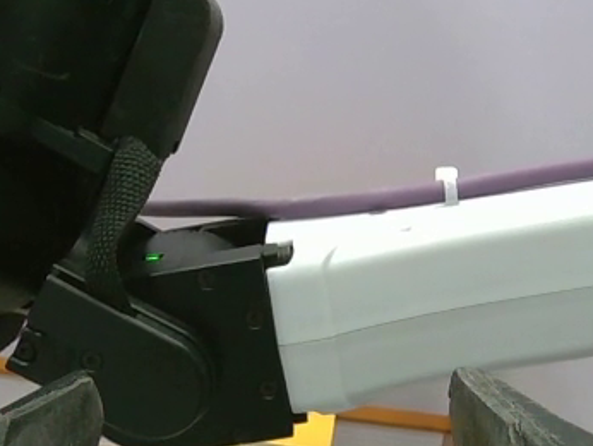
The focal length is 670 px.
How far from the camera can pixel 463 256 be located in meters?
0.195

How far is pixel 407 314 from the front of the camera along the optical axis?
19.6 cm

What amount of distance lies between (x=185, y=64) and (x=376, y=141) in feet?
1.435

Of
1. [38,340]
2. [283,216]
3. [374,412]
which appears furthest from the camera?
[374,412]

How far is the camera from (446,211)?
211 millimetres

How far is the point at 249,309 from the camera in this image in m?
0.191

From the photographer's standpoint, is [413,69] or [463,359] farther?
[413,69]

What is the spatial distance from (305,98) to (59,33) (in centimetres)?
44.5

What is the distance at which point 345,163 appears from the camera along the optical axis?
62.1cm

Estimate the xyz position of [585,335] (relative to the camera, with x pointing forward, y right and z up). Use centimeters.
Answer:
(19.9, 8.7, -3.4)

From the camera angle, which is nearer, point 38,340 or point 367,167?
point 38,340

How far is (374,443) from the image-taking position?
1.931ft

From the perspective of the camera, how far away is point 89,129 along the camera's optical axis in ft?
0.619

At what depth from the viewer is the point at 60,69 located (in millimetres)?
183

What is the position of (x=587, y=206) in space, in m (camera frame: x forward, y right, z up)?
(0.197, 0.085, 0.005)

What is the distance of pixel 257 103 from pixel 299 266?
44.7cm

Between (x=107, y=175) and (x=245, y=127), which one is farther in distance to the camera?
(x=245, y=127)

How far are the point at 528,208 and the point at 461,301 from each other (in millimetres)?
35

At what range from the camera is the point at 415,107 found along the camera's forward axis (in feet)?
1.980

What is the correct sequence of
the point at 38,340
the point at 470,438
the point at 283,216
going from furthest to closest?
1. the point at 283,216
2. the point at 38,340
3. the point at 470,438

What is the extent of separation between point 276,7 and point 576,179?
434 mm

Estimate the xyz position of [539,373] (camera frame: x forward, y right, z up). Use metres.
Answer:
(0.612, 0.227, -0.140)

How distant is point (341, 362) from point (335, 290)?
22mm
